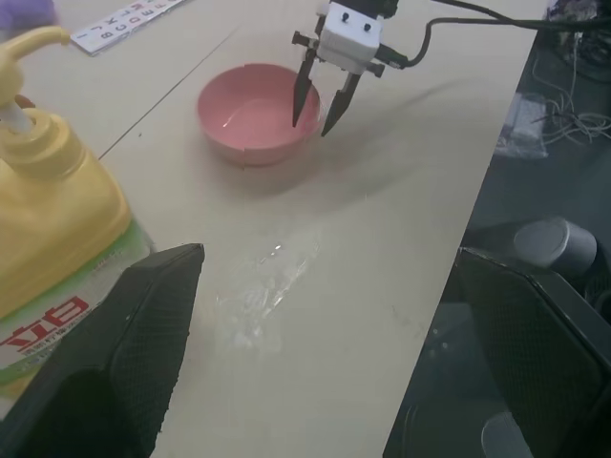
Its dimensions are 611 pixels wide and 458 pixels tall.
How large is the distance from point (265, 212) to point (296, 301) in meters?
0.100

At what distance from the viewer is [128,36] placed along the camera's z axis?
21.35 inches

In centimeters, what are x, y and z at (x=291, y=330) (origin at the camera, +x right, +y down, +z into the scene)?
(-1.2, 8.7, 32.8)

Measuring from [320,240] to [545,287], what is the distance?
0.985 ft

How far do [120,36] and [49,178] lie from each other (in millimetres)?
453

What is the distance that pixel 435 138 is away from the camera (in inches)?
17.01

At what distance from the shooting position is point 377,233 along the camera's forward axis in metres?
0.373

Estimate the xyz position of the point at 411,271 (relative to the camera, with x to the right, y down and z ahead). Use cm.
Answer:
(10.0, 3.9, 35.3)

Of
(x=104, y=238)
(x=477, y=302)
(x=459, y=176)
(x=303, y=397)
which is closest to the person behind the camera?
(x=477, y=302)

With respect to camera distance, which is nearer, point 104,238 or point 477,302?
point 477,302

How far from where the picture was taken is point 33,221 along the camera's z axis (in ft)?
0.603

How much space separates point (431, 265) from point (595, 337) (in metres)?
0.304

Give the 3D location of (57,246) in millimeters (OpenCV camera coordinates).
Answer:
(-129, 8, 195)

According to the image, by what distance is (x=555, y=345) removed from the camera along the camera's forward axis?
65 mm

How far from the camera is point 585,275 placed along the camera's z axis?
43.2 centimetres

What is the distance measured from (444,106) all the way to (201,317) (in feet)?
1.210

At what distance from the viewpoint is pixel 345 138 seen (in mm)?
430

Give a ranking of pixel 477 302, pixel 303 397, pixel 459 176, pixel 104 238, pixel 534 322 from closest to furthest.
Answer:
pixel 534 322 < pixel 477 302 < pixel 104 238 < pixel 303 397 < pixel 459 176

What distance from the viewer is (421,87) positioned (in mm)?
470

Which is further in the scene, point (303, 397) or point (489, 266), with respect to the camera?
point (303, 397)

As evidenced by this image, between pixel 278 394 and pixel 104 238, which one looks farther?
pixel 278 394

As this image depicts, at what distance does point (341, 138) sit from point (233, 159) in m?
0.125

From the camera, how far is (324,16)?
1.008ft
